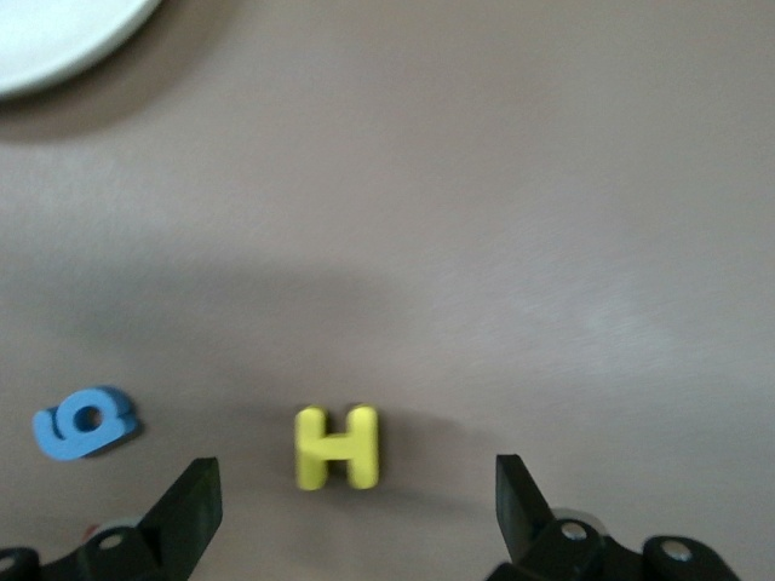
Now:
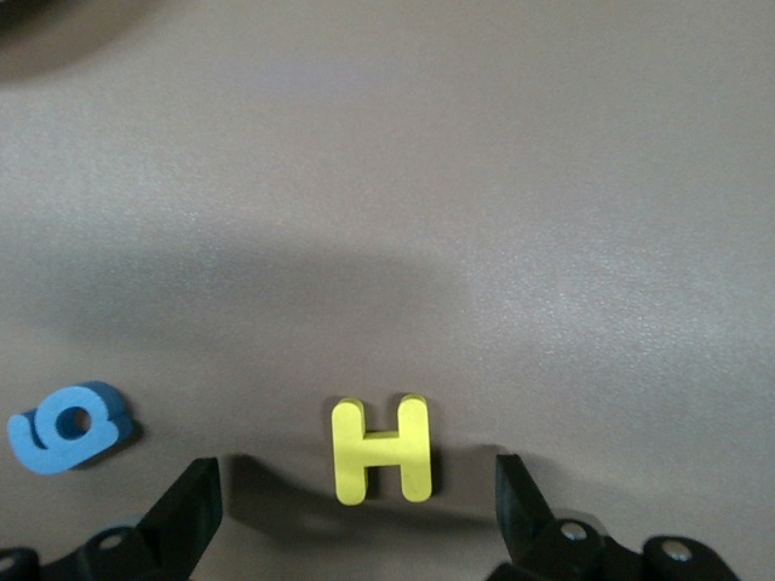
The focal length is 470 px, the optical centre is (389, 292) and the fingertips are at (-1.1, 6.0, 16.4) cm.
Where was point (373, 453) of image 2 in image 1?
[329, 449]
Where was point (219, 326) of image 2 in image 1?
[211, 341]
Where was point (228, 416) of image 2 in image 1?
[214, 417]
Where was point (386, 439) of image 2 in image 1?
[341, 439]
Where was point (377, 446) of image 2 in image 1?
[333, 444]
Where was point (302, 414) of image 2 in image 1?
[274, 417]
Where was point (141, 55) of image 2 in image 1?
[157, 123]
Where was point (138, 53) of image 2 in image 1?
[155, 122]
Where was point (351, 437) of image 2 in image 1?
[312, 437]
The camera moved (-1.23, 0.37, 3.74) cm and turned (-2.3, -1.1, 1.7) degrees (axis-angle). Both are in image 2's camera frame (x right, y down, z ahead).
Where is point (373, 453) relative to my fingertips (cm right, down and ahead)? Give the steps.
Same point in image 1: (329, 449)
Lens distortion: small
With the camera's turn undone = (329, 449) rotated by (2.3, 1.1, -1.7) degrees = (343, 430)
Disparity in x = 343 - 373 = -30 px
Pixels from centre = 343 - 389 = -46 px
Depth = (focal length * move right - pixels from centre * move ahead) / disparity = (470 * (-1.23) - (-46) * 3.74) / (-30) = (-578.1 - (-172.04)) / (-30) = -406.06 / (-30) = 13.5 cm
Right of the camera = (x - centre x) * depth / focal length = (373 - 389) * 13.5 / 470 = -0.5 cm
Down from the camera = (y - centre y) * depth / focal length = (453 - 292) * 13.5 / 470 = 4.6 cm
Offset = (right, down, depth) - fingertips = (-0.5, 4.6, 13.5) - (-1.1, 6.0, 16.4) = (0.6, -1.4, -2.9) cm
Between the fingers? maybe
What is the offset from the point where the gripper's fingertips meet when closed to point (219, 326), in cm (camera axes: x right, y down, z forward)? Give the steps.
Same point in image 1: (211, 341)
Lens distortion: small
With the camera's turn undone = (211, 341) rotated by (2.3, 1.1, -1.7) degrees = (223, 327)
Disparity in x = 223 - 219 = 4 px, too small to triangulate
Depth by eye: about 15.3 cm
Right of the camera = (x - centre x) * depth / focal length = (219 - 389) * 15.3 / 470 = -5.5 cm
Down from the camera = (y - centre y) * depth / focal length = (326 - 292) * 15.3 / 470 = 1.1 cm
Offset = (right, down, depth) - fingertips = (-5.5, 1.1, 15.3) - (-1.1, 6.0, 16.4) = (-4.4, -4.9, -1.1) cm
Between the fingers? no
